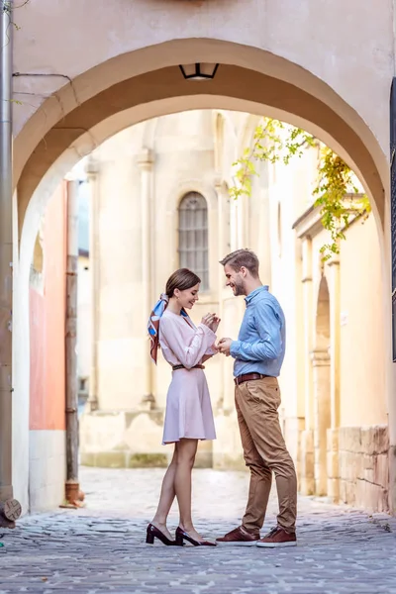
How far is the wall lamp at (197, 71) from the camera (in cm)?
1034.4
